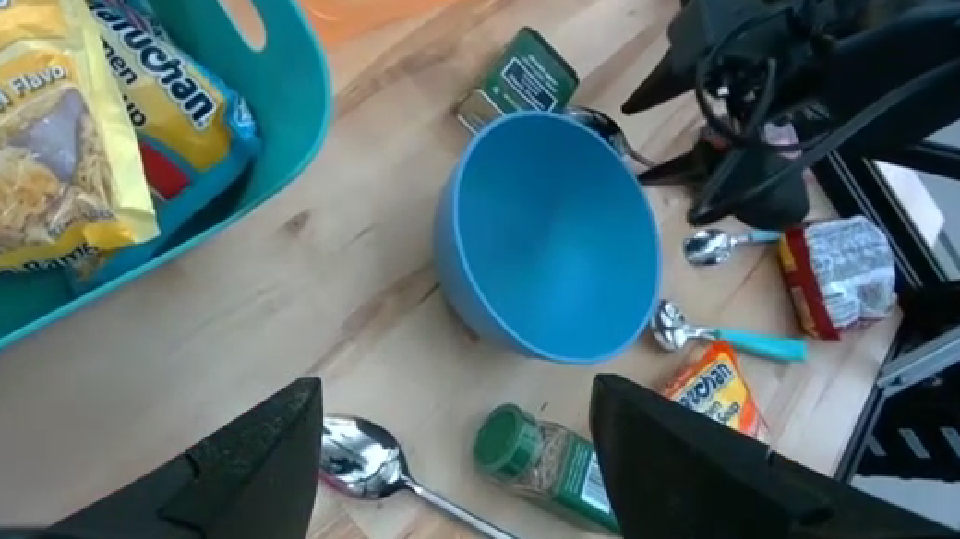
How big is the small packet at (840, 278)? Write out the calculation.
Actual size ≈ 9.4 cm
Endpoints: (827, 223), (853, 326)
Apparent size = √((853 - 827)² + (326 - 223)²) = 106 px
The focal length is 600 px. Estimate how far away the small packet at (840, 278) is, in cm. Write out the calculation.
Distance from the camera = focal length · actual size / apparent size = 600 · 9.4 / 106 = 53.2 cm
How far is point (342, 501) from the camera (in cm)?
32.5
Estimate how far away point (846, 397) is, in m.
0.549
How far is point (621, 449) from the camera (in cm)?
9.4
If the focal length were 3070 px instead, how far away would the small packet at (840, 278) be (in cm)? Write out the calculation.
Distance from the camera = focal length · actual size / apparent size = 3070 · 9.4 / 106 = 272.2 cm
